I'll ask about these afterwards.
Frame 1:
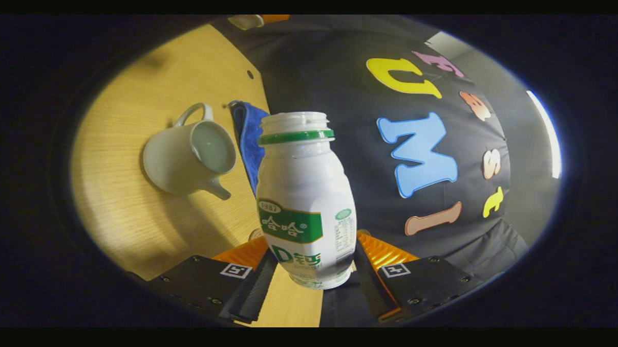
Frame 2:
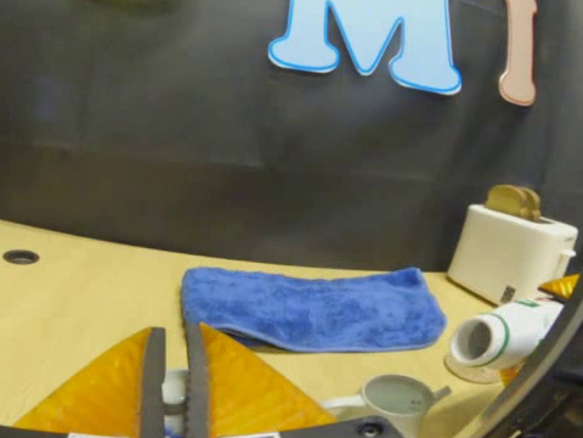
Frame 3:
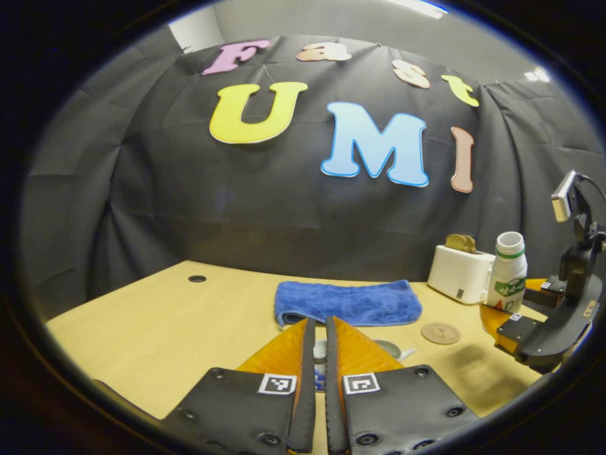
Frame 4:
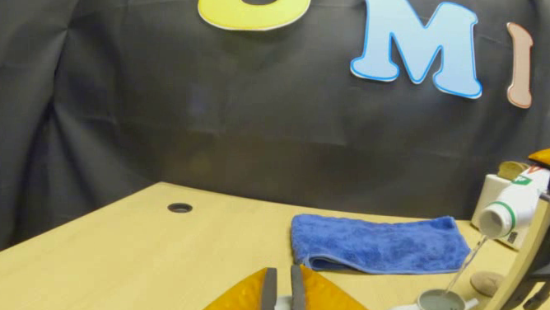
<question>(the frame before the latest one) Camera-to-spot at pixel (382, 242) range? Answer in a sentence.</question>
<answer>The spot at pixel (382, 242) appears at a camera distance of 0.684 m.</answer>
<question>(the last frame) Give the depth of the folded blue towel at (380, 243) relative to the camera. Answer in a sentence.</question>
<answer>Looking through the camera, the folded blue towel at (380, 243) is about 0.451 m away.</answer>
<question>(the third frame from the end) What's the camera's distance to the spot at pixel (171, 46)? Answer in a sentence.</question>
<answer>The camera is separated from the spot at pixel (171, 46) by 0.600 m.</answer>
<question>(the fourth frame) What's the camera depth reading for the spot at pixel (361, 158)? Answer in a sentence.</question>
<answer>The spot at pixel (361, 158) sits 0.677 m from the camera.</answer>
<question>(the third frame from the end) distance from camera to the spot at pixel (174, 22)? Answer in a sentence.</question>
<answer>Looking through the camera, the spot at pixel (174, 22) is about 0.587 m away.</answer>
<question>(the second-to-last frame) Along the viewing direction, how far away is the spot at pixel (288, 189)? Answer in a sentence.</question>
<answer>The estimated depth of the spot at pixel (288, 189) from the camera is 0.679 m.</answer>
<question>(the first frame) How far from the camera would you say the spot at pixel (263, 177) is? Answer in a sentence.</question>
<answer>The spot at pixel (263, 177) appears at a camera distance of 0.081 m.</answer>
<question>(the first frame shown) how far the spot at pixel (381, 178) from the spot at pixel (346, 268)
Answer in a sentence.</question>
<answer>A straight line from the spot at pixel (381, 178) to the spot at pixel (346, 268) would be 0.452 m long.</answer>
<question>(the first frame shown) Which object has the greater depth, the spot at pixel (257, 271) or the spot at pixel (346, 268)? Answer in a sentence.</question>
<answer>Between the spot at pixel (257, 271) and the spot at pixel (346, 268), the one lying at greater depth is the spot at pixel (346, 268).</answer>
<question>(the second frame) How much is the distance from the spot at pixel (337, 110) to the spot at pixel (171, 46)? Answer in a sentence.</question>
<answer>The spot at pixel (171, 46) lies at a distance from the spot at pixel (337, 110) of about 0.324 m.</answer>
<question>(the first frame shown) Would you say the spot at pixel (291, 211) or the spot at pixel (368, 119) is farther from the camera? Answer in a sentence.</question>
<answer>In terms of distance to the camera, between the spot at pixel (291, 211) and the spot at pixel (368, 119) the larger belongs to the spot at pixel (368, 119).</answer>
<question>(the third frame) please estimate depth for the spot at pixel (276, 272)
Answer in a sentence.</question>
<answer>The spot at pixel (276, 272) sits 0.730 m from the camera.</answer>
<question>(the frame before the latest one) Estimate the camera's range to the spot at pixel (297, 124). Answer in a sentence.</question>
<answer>In camera coordinates, the spot at pixel (297, 124) has a depth of 0.656 m.</answer>
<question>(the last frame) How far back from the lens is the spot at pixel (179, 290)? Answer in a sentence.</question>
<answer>The spot at pixel (179, 290) is at a depth of 0.298 m.</answer>
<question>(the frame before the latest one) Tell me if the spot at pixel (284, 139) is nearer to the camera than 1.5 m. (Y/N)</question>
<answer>Y</answer>
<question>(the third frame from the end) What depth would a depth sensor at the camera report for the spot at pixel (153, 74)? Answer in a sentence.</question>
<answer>Relative to the camera, the spot at pixel (153, 74) sits at a depth of 0.608 m.</answer>
